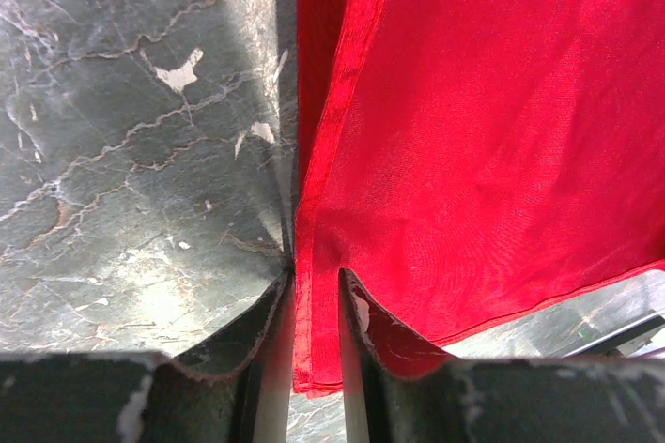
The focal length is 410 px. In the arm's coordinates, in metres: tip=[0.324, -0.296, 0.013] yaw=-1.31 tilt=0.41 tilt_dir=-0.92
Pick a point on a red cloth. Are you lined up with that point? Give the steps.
Red cloth: pixel (505, 117)
Where the gripper would land: (313, 273)
Error right in the image ≈ 0.070 m
Error up in the image ≈ 0.050 m
Image right, in the arm's axes = (cos(yaw), sin(yaw)) = (cos(-1.31), sin(-1.31)) = (0.258, -0.966)
Image up, in the arm's axes = (-sin(yaw), cos(yaw)) = (0.966, 0.258)
Move = error right × image right + error up × image up = 0.070 × (0.258, -0.966) + 0.050 × (0.966, 0.258) = (0.066, -0.055) m
New position = tip + move = (0.324, -0.296) + (0.066, -0.055) = (0.390, -0.351) m
Distance to move = √(0.066² + (-0.055)²) = 0.086 m
Lined up (within 0.02 m)? 0.086 ≥ 0.02, so no
